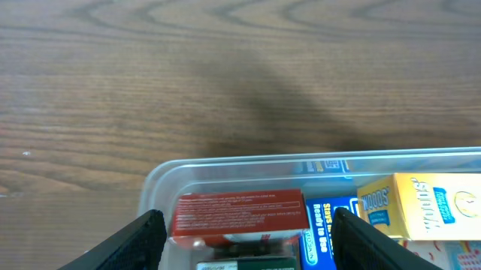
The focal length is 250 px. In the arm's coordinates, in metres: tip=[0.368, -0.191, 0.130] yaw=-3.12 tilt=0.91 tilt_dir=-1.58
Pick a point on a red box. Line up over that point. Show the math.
Red box: pixel (221, 218)
Spot straight below the gripper: (236, 233)
Offset right in the image ≈ -0.010 m
Offset up in the image ≈ 0.009 m
Image right, in the arm's axes = (cos(yaw), sin(yaw)) = (cos(-3.12), sin(-3.12)) = (-1.000, -0.022)
Image up, in the arm's axes = (-sin(yaw), cos(yaw)) = (0.022, -1.000)
Move = offset right × image right + offset up × image up = -0.010 × (-1.000, -0.022) + 0.009 × (0.022, -1.000) = (0.010, -0.009) m
New position = tip + move = (0.368, -0.191) + (0.010, -0.009) = (0.378, -0.200) m
Distance to move = √(0.010² + (-0.009)²) = 0.013 m
Lined up to begin with (within 0.02 m)? 0.013 < 0.02, so yes
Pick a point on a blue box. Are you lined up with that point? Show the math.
Blue box: pixel (316, 254)
Spot straight below the gripper: (236, 233)
Offset right in the image ≈ 0.063 m
Offset up in the image ≈ -0.011 m
Image right, in the arm's axes = (cos(yaw), sin(yaw)) = (cos(-3.12), sin(-3.12)) = (-1.000, -0.022)
Image up, in the arm's axes = (-sin(yaw), cos(yaw)) = (0.022, -1.000)
Move = offset right × image right + offset up × image up = 0.063 × (-1.000, -0.022) + (-0.011) × (0.022, -1.000) = (-0.063, 0.010) m
New position = tip + move = (0.368, -0.191) + (-0.063, 0.010) = (0.305, -0.181) m
Distance to move = √((-0.063)² + 0.010²) = 0.064 m
Lined up (within 0.02 m)? 0.064 ≥ 0.02, so no
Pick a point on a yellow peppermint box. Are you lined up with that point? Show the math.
Yellow peppermint box: pixel (422, 206)
Spot straight below the gripper: (236, 233)
Offset right in the image ≈ 0.113 m
Offset up in the image ≈ 0.016 m
Image right, in the arm's axes = (cos(yaw), sin(yaw)) = (cos(-3.12), sin(-3.12)) = (-1.000, -0.022)
Image up, in the arm's axes = (-sin(yaw), cos(yaw)) = (0.022, -1.000)
Move = offset right × image right + offset up × image up = 0.113 × (-1.000, -0.022) + 0.016 × (0.022, -1.000) = (-0.113, -0.018) m
New position = tip + move = (0.368, -0.191) + (-0.113, -0.018) = (0.255, -0.209) m
Distance to move = √((-0.113)² + (-0.018)²) = 0.114 m
Lined up (within 0.02 m)? 0.114 ≥ 0.02, so no
